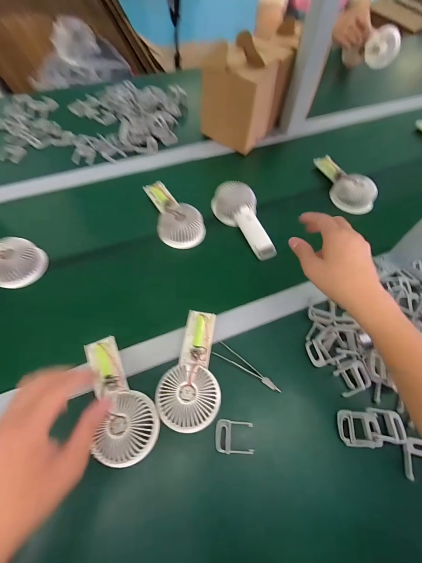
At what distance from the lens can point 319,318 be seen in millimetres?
444

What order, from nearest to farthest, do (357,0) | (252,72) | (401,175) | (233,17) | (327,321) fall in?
1. (327,321)
2. (252,72)
3. (401,175)
4. (357,0)
5. (233,17)

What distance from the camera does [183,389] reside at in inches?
14.30

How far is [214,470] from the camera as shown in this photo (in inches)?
20.08

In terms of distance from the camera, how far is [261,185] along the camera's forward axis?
2.403 ft

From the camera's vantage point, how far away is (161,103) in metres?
0.723

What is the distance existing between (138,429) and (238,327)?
0.205m

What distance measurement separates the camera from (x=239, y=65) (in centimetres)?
55.3

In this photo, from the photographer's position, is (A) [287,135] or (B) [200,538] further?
(A) [287,135]

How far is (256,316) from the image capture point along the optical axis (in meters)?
0.454

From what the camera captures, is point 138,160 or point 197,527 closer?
point 197,527

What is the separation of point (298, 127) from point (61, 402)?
0.798m

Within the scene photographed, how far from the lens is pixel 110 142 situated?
677 millimetres

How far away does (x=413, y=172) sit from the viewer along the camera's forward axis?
73.6cm

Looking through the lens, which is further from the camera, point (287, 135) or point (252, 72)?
point (287, 135)

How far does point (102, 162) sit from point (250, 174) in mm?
369

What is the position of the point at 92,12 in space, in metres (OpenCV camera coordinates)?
(-0.700, -1.592, 1.612)

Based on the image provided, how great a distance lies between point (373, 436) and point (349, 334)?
137 millimetres

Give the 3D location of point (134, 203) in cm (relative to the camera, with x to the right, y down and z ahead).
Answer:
(-20.6, -20.8, 73.0)

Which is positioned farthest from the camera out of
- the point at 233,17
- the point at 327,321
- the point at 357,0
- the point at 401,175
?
the point at 233,17

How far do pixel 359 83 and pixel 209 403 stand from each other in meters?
2.306

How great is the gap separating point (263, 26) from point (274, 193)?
0.686m

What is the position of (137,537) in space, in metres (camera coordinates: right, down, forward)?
(-0.119, 0.415, 0.441)
